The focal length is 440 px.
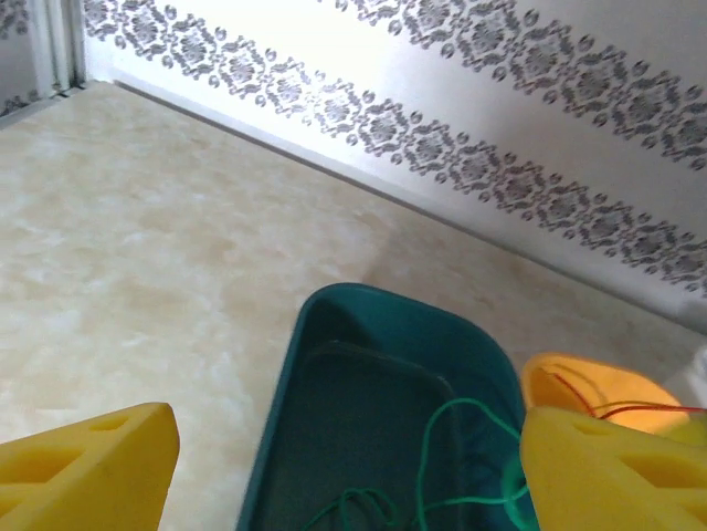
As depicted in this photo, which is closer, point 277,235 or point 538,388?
point 538,388

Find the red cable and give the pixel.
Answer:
[619,407]

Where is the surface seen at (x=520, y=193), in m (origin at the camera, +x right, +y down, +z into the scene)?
(0.212, -0.092, 0.527)

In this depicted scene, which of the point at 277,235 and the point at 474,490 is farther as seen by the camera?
the point at 277,235

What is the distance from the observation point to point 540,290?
0.514 m

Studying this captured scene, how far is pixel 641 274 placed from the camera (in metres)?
0.560

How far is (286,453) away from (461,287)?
0.268 meters

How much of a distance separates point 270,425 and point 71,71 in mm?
530

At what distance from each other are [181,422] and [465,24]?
43.6 cm

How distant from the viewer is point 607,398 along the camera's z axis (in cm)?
37.2

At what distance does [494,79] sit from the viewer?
45.5cm

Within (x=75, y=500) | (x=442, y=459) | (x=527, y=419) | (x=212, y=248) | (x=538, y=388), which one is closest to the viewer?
(x=75, y=500)

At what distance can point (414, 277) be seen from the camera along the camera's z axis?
0.454 m

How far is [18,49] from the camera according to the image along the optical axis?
1.565 feet

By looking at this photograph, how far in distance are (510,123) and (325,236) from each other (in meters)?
0.242

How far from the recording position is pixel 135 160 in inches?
17.28

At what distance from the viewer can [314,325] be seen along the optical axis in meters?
0.319

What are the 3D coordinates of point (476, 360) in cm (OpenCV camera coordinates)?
(10.0, 7.0, 33.4)
